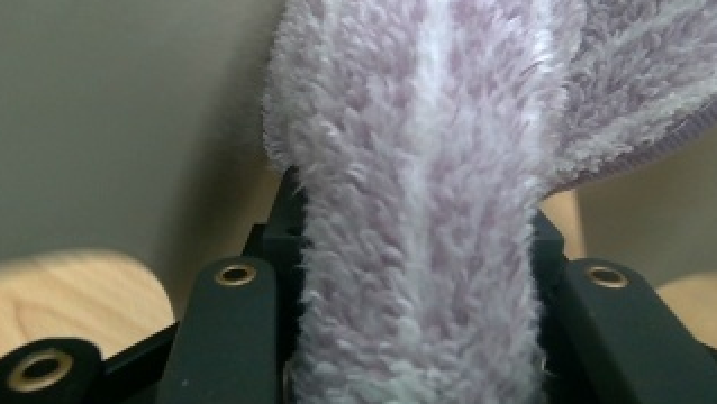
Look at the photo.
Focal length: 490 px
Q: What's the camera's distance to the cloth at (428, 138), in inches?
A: Close to 2.7 in.
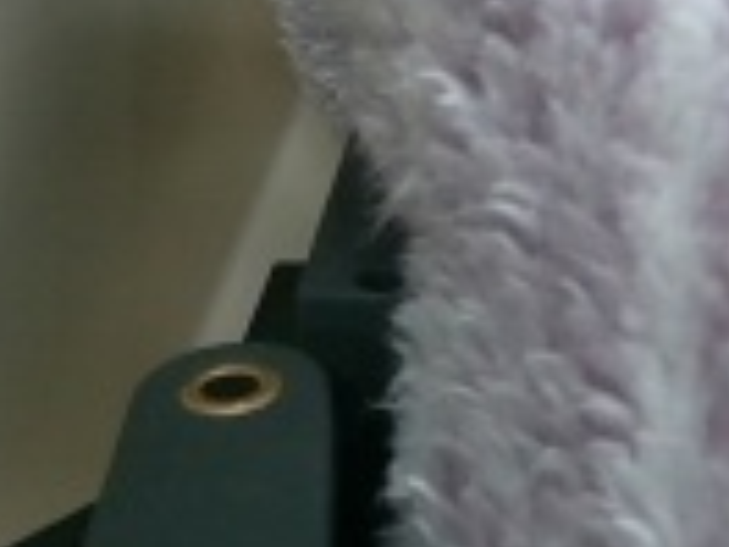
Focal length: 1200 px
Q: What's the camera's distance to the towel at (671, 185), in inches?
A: Close to 2.6 in.
